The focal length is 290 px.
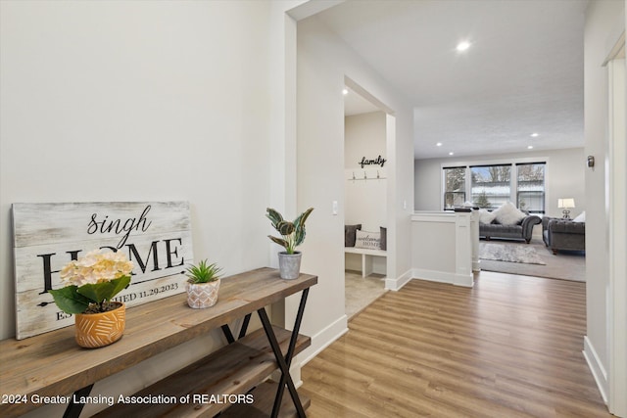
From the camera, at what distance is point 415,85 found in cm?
384

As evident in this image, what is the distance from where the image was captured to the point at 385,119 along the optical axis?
4.60 metres

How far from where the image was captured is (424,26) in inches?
98.9

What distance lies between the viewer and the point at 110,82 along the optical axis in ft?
3.61

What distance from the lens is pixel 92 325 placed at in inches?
31.7

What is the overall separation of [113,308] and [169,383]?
504 millimetres

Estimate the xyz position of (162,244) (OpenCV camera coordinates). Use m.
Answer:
(-0.64, 0.15, 1.24)

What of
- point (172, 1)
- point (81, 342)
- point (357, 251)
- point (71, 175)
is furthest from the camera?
point (357, 251)

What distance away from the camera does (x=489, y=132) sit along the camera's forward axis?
257 inches

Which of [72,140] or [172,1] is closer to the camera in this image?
[72,140]

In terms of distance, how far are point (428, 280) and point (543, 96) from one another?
3.17 m

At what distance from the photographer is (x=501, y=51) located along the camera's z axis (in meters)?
2.92

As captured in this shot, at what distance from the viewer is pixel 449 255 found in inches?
163

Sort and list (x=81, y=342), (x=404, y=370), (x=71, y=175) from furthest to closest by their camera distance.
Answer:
(x=404, y=370), (x=71, y=175), (x=81, y=342)

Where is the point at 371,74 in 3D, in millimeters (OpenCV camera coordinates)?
(657, -1513, 3273)

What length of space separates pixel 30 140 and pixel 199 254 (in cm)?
75

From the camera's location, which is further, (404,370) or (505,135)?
(505,135)

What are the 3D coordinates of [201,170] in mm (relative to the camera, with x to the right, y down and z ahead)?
(-552, -188, 1429)

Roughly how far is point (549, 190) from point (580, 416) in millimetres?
9300

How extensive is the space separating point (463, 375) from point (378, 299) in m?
1.55

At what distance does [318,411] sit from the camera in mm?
1633

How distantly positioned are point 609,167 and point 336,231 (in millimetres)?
1768

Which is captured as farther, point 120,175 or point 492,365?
point 492,365
